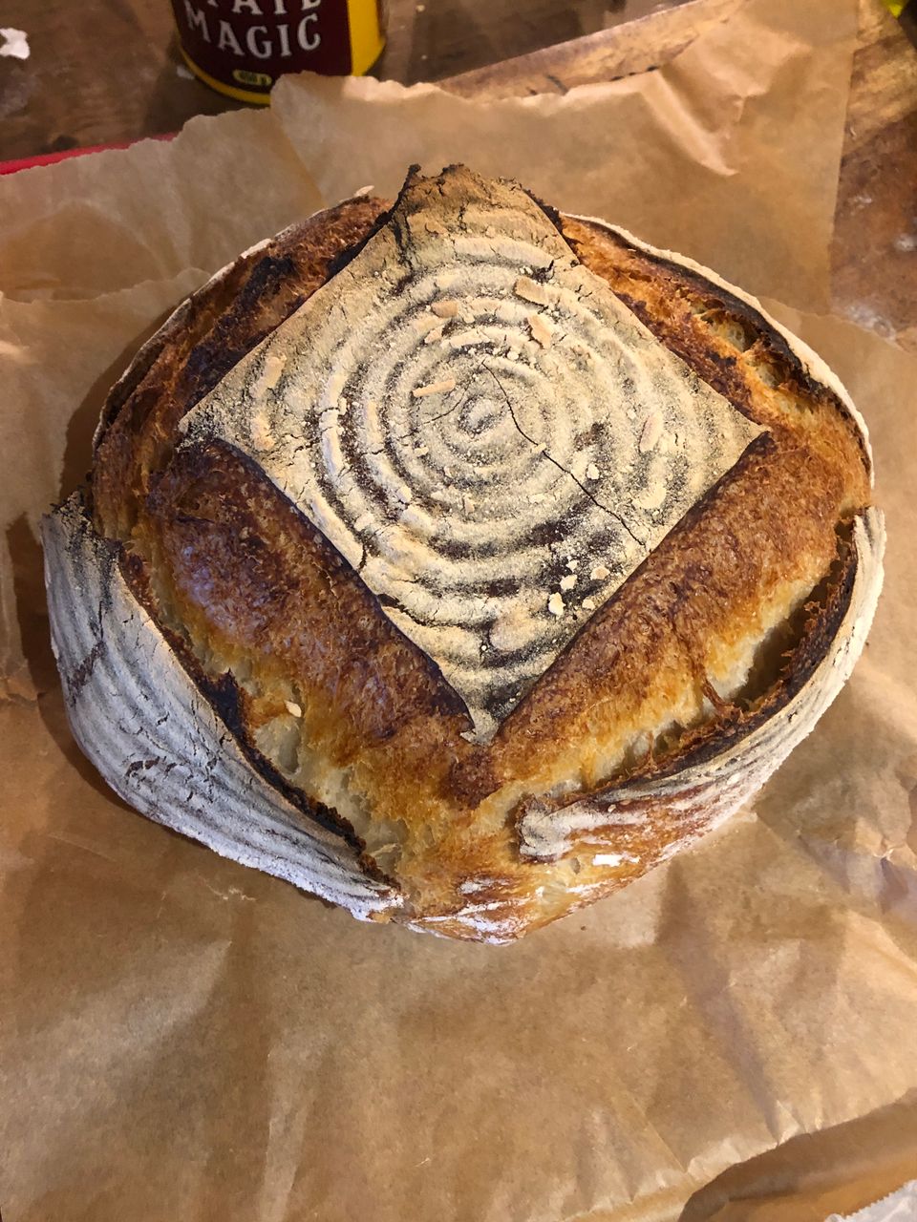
**Does the width of the bread loaf seen at column 459, row 558 exceed 50 centimetres? Reply YES or NO.**
NO

